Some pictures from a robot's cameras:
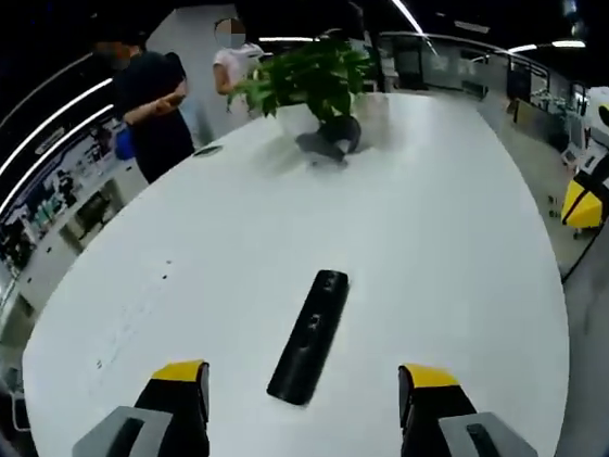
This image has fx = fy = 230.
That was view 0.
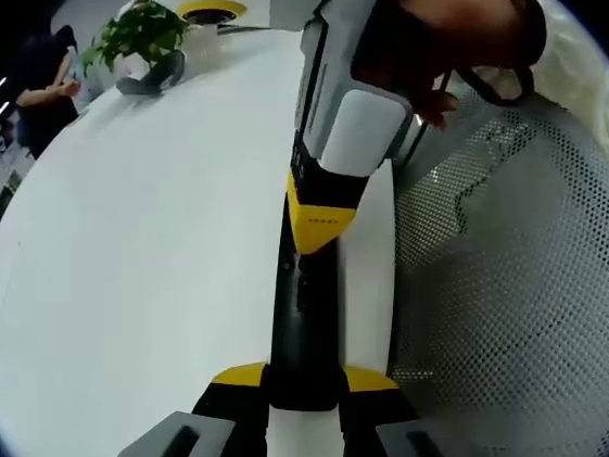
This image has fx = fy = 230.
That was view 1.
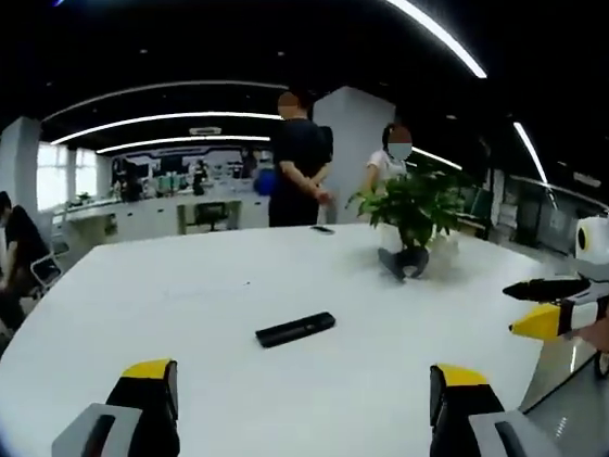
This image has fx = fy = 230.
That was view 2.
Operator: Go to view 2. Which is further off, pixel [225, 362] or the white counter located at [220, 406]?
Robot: pixel [225, 362]
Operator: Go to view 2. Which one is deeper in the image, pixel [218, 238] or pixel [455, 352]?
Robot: pixel [218, 238]
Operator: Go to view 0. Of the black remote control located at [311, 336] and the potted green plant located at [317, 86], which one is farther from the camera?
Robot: the potted green plant
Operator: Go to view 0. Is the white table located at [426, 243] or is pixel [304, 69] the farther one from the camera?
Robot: pixel [304, 69]
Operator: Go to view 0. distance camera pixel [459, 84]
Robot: 414.8 cm
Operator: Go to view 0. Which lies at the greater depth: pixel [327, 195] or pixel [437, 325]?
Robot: pixel [327, 195]
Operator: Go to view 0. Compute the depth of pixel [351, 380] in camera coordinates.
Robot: 17.3 cm
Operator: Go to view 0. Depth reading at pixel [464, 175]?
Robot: 38.5 cm
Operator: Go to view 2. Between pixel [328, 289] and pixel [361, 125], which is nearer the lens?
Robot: pixel [328, 289]
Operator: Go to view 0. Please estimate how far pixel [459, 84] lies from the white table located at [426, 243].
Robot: 675.2 cm
